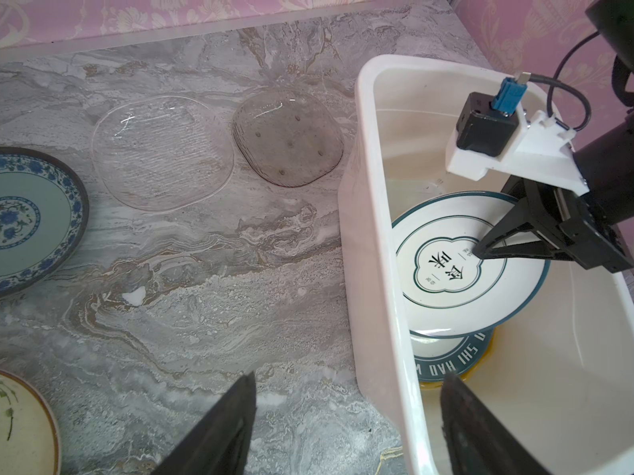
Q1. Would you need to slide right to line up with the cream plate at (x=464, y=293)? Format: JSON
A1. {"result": true}

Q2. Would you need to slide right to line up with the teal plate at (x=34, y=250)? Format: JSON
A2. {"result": false}

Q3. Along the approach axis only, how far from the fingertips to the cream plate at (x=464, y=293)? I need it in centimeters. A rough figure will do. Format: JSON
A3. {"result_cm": 17}

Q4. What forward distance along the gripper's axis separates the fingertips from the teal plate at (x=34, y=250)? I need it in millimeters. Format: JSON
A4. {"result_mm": 176}

